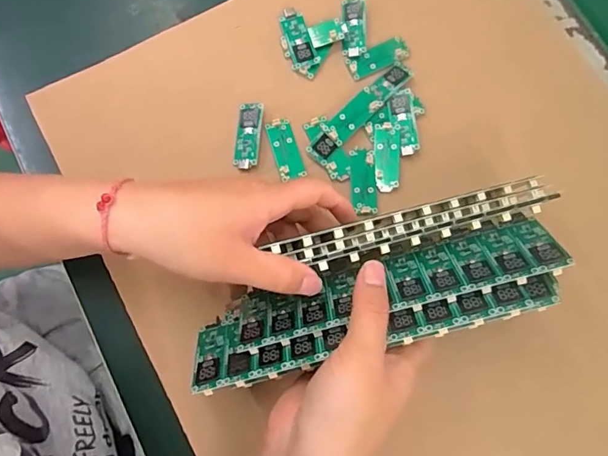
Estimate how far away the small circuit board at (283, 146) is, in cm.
35.7
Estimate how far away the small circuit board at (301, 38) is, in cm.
37.5
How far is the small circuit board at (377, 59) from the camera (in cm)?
37.5
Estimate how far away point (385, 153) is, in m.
0.351
